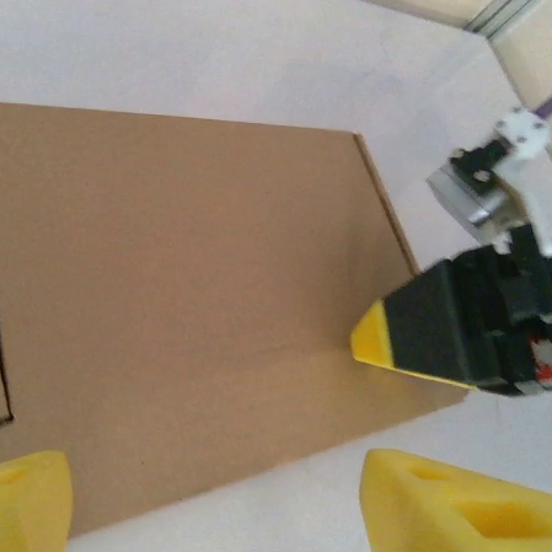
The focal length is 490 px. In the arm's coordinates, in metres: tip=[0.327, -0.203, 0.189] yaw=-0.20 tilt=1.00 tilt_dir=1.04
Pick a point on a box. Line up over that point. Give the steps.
Box: at (185, 283)
Going straight down, the gripper lands at: (80, 508)
Offset right in the image ≈ 0.040 m
Offset up in the image ≈ 0.107 m
Image right, in the arm's axes = (cos(yaw), sin(yaw)) = (cos(-0.20), sin(-0.20)) = (0.980, -0.199)
Image up, in the arm's axes = (-sin(yaw), cos(yaw)) = (0.199, 0.980)
Move = offset right × image right + offset up × image up = 0.040 × (0.980, -0.199) + 0.107 × (0.199, 0.980) = (0.060, 0.097) m
Target = tip + move = (0.327, -0.203) + (0.060, 0.097) = (0.387, -0.106) m
Distance to move = √(0.060² + 0.097²) = 0.114 m
Lined up already (within 0.02 m)? 0.114 ≥ 0.02, so no
